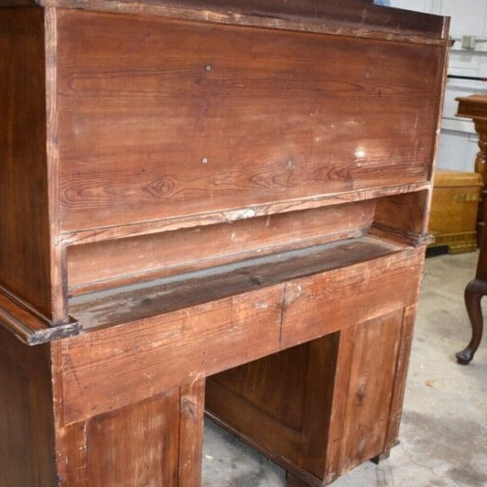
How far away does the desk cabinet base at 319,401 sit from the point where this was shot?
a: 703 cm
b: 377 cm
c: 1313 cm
b

